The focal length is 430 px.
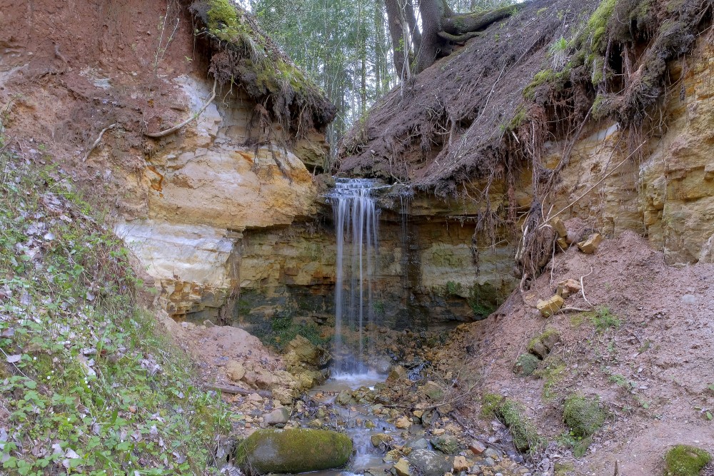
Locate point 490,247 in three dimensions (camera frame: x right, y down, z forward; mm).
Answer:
(2524, 175, 8078)

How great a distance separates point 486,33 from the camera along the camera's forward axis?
12.2 meters

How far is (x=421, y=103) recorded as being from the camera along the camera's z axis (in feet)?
35.2

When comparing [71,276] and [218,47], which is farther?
[218,47]

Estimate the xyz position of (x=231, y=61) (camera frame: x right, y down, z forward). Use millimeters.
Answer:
(-2049, -2896, 7008)

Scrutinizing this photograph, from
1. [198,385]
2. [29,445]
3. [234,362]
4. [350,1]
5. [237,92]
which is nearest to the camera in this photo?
[29,445]

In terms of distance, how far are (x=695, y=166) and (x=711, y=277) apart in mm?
1209

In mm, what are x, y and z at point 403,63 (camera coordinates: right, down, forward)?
(1455, -5419, 13328)

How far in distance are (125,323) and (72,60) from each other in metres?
4.35

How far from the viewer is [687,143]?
15.4ft

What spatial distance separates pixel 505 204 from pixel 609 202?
197cm

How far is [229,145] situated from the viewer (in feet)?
23.8

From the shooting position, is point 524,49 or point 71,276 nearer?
point 71,276

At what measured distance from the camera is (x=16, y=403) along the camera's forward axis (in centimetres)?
254

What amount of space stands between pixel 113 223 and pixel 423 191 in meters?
5.17

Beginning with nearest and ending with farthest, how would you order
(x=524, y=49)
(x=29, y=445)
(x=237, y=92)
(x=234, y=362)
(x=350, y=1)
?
(x=29, y=445) → (x=234, y=362) → (x=237, y=92) → (x=524, y=49) → (x=350, y=1)

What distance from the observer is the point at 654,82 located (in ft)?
16.5

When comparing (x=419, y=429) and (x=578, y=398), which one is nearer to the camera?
(x=578, y=398)

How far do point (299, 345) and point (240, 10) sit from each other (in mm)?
6229

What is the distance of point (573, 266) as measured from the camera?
5.81 meters

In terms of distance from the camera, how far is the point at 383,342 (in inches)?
348

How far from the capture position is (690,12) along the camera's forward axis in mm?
4723

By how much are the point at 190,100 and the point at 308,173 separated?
2.39m
